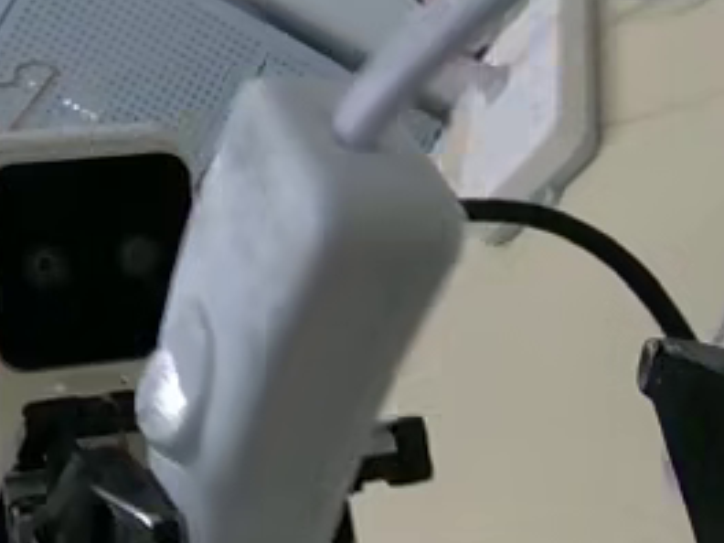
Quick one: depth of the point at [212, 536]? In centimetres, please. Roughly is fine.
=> 9 centimetres.
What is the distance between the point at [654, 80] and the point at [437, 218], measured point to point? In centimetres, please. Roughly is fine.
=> About 51 centimetres, straight-line.
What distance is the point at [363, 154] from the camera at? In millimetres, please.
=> The point at [363, 154] sits about 79 millimetres away.
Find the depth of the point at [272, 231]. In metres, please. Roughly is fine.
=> Approximately 0.08 metres.
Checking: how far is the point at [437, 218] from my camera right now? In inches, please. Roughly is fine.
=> Roughly 3 inches from the viewpoint.
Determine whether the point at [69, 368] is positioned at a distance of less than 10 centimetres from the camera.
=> no
